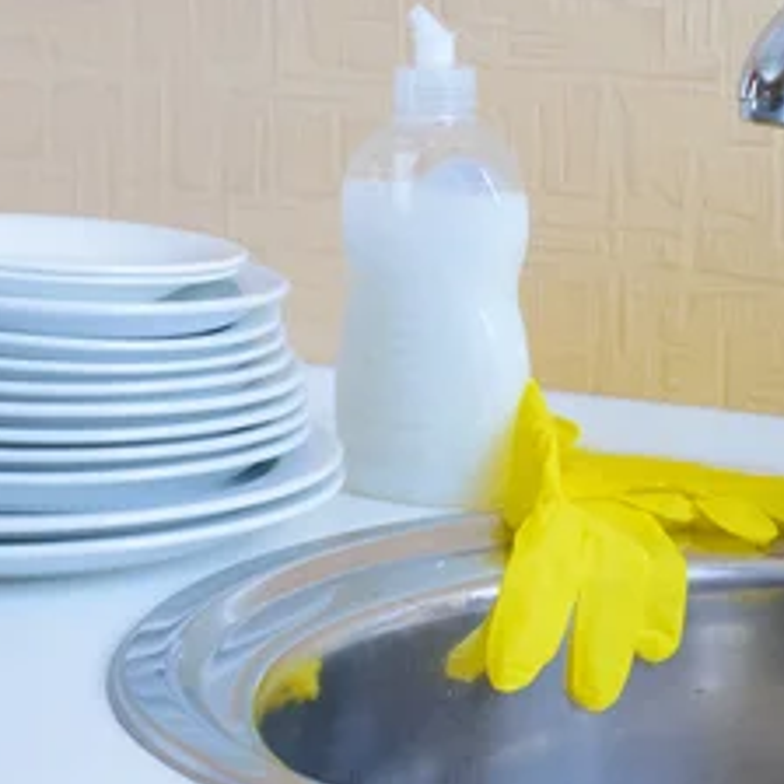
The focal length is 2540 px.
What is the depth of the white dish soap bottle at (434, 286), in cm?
123.9
